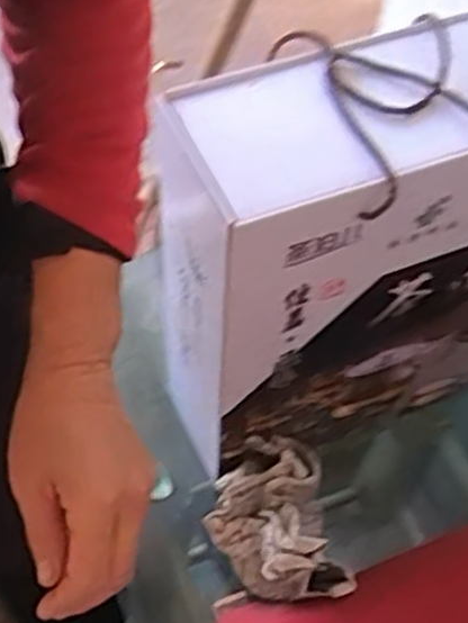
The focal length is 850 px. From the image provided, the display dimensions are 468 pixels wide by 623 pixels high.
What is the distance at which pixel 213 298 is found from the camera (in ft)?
1.98

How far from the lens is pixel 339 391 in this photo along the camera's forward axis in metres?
0.76

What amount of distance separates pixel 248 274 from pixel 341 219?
70 millimetres

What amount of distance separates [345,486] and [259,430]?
1.624ft

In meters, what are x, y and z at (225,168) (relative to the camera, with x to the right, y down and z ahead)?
(-0.005, -0.088, 0.530)

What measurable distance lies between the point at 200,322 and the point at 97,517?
0.27m

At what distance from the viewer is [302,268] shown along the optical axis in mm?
574

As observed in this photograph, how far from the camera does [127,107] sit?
0.45m

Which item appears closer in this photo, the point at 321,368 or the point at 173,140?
the point at 173,140

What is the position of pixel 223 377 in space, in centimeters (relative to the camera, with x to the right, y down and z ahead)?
(-0.8, 5.1, 65.3)

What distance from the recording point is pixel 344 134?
0.56 meters

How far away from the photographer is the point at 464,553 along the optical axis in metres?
0.73

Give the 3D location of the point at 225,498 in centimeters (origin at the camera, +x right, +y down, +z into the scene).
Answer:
(-0.7, 16.4, 73.2)

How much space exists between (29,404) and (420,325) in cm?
38.2

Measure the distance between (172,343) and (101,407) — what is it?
0.32m

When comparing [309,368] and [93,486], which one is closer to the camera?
[93,486]

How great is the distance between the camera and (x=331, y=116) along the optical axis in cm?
56.9

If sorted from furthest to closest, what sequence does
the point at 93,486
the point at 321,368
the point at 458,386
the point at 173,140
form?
the point at 458,386, the point at 321,368, the point at 173,140, the point at 93,486

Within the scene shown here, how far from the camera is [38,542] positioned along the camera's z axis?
440 millimetres

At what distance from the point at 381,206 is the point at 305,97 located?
0.10 m

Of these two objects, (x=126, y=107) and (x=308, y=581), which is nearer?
(x=126, y=107)

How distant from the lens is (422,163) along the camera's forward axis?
0.54m

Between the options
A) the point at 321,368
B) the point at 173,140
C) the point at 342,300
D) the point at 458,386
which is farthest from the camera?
the point at 458,386
